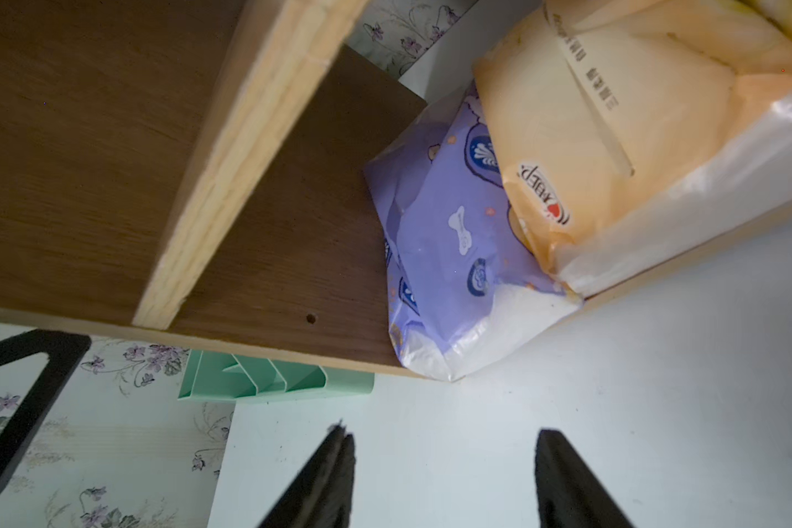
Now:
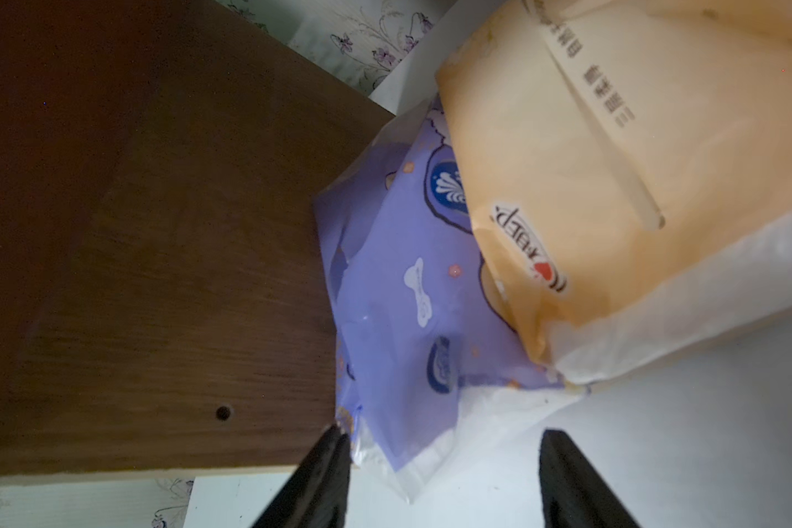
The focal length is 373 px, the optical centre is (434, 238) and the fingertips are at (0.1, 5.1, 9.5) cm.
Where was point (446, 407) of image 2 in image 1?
[483, 303]
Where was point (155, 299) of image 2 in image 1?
[260, 234]
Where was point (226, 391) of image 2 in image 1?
[312, 304]
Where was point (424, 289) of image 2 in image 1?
[465, 227]
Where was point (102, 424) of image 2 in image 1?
[238, 314]
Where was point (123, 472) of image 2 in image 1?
[253, 347]
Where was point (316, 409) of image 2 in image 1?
[372, 326]
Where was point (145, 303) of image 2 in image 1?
[255, 236]
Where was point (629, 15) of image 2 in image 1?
[618, 35]
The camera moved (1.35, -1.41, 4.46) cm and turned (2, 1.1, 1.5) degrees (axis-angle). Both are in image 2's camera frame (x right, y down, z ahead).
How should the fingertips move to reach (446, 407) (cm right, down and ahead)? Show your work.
Same point in image 1: (483, 303)
Lens distortion: small
With the camera's turn undone = (483, 303) rotated by (-2, -1.1, -1.5) degrees = (478, 315)
Shift in y = 315 - 407 = -92 px
Pixels from centre = 315 - 238 = 77 px
Depth = (focal length * move down - pixels from centre * move ahead) / shift = (373 * (-1.41) - 77 * 4.46) / (-92) = (-525.93 - 343.42) / (-92) = -869.35 / (-92) = 9.4 cm
Right of the camera ~ 0.3 cm
Down from the camera ~ 4.0 cm
From the fingertips = (right, down, depth) - fingertips = (0.3, 4.0, 9.4) - (0.1, 5.1, 9.5) = (0.2, -1.1, -0.1) cm
Between the fingers? yes
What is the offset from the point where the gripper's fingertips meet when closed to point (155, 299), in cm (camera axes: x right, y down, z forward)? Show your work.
Same point in image 1: (260, 234)
Lens distortion: small
With the camera's turn undone = (260, 234) rotated by (-2, -1.1, -1.5) degrees = (251, 252)
Shift in x = 251 - 155 = 96 px
Pixels from centre = 251 - 434 = -183 px
Depth = (focal length * move right - pixels from centre * move ahead) / shift = (373 * 1.35 - (-183) * 4.46) / 96 = (503.55 - (-816.18)) / 96 = 1319.73 / 96 = 13.7 cm
Right of the camera ~ -10.3 cm
Down from the camera ~ 2.1 cm
From the fingertips = (right, down, depth) - fingertips = (-10.3, 2.1, 13.7) - (0.1, 5.1, 9.5) = (-10.4, -3.0, 4.2) cm
Between the fingers? no
